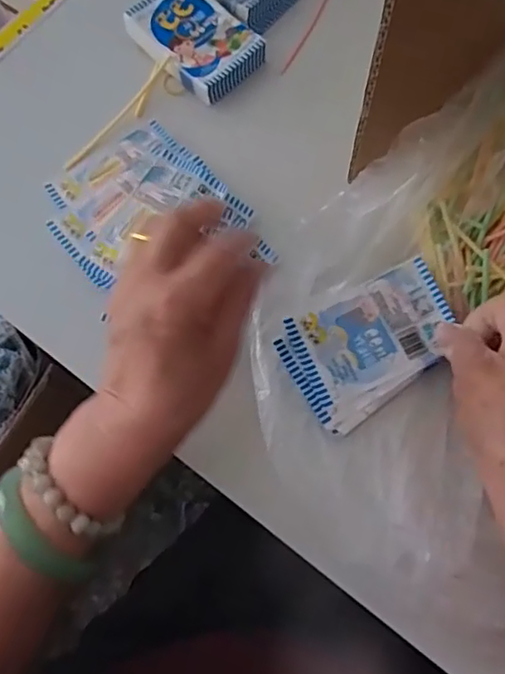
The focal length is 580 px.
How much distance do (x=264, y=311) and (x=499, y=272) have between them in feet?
0.544

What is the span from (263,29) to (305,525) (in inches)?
15.92

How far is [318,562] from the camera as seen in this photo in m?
0.376

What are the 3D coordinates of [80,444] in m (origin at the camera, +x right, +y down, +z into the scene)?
(-0.092, 0.057, 0.321)

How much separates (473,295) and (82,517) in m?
0.284

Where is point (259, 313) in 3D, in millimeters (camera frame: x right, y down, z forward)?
(5, -17, 404)

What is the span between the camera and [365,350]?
0.390 metres

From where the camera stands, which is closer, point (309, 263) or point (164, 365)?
point (164, 365)

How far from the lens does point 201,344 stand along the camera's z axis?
300 millimetres

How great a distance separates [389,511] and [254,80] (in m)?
0.356

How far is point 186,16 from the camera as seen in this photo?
473 millimetres

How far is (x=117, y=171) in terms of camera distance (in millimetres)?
450

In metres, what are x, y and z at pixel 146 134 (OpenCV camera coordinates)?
(-0.087, -0.165, 0.466)

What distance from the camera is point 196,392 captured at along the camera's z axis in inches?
12.21

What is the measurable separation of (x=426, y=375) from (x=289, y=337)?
0.328ft

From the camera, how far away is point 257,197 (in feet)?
1.490

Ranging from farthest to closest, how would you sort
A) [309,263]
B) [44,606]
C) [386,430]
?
[309,263], [386,430], [44,606]

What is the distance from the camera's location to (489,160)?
1.270 feet

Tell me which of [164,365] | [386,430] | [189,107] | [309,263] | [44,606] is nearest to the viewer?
[164,365]

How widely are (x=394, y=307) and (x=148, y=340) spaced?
0.179 metres

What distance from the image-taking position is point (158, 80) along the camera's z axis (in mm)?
483

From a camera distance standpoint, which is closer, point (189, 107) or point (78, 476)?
point (78, 476)
